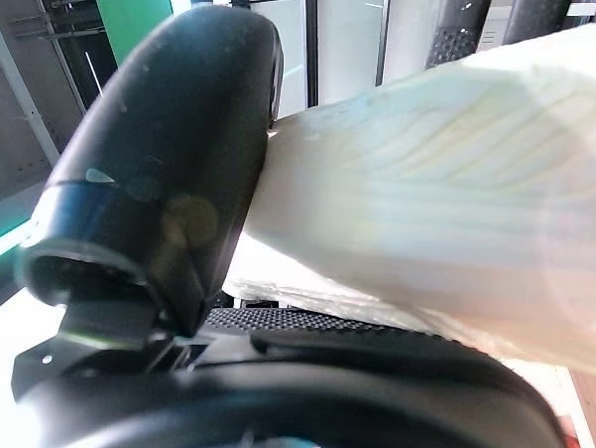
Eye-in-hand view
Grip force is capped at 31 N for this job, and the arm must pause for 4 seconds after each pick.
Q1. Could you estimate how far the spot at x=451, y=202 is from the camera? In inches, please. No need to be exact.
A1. 3 in

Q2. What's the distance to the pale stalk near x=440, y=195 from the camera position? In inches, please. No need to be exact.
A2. 3 in

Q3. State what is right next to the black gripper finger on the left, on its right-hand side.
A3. A large pale, streaked object

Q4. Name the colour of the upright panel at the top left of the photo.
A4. Bright green

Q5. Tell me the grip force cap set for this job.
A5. The grip force is capped at 31 N.

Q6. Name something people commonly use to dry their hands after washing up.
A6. A towel

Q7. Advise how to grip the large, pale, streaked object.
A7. Gently, without squeezing hard

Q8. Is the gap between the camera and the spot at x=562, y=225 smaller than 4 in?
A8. yes

